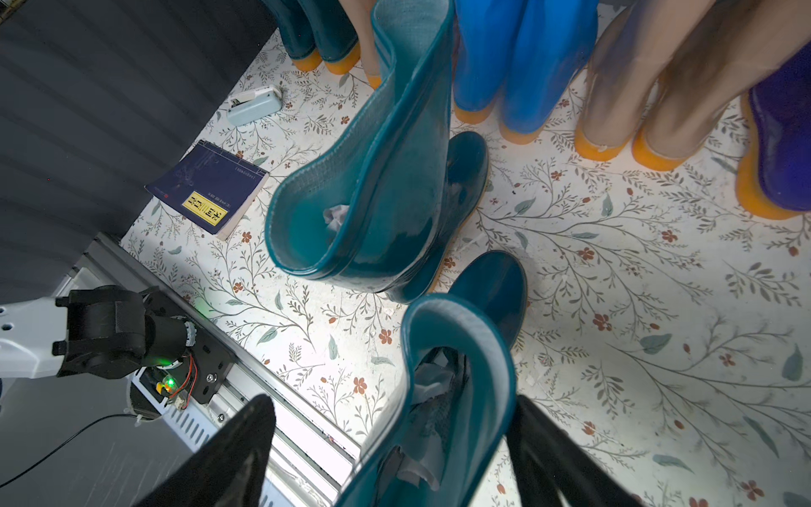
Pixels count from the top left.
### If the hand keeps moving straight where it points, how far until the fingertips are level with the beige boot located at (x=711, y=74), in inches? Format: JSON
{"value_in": 9.0}

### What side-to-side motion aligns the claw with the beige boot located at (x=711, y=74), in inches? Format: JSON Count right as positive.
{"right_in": 11.0}

